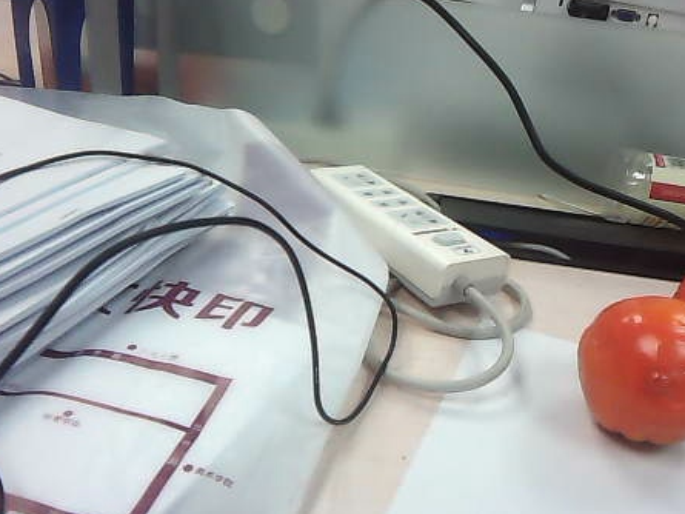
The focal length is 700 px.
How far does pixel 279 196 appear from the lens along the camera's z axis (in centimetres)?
46.8

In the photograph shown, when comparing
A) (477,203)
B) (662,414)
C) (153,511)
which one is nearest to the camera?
(153,511)

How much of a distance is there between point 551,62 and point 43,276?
0.460 meters

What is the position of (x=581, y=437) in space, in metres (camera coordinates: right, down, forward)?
(0.126, 0.096, 0.358)

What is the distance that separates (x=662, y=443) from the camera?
33.8 cm

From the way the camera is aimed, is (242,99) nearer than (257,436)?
No

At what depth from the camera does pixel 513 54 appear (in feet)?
2.007

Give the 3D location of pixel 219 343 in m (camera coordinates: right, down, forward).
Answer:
(-0.061, 0.044, 0.358)

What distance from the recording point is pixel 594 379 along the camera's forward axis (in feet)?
1.117

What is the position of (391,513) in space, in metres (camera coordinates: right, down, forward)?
(0.022, 0.114, 0.306)

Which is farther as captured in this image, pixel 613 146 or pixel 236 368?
pixel 613 146

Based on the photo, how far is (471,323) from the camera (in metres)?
0.447

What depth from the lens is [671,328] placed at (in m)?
0.327

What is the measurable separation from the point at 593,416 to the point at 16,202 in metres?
0.316

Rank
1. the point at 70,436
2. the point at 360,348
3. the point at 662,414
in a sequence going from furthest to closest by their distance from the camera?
1. the point at 360,348
2. the point at 662,414
3. the point at 70,436

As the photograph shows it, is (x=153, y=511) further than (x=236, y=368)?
No

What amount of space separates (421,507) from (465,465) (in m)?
0.037

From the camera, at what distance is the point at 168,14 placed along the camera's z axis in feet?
2.052

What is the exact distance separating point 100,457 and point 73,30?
1.128 ft

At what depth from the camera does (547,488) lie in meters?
0.324

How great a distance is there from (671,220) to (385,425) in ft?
1.177

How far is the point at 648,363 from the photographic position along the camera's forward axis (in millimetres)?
321

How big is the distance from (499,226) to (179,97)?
322 mm
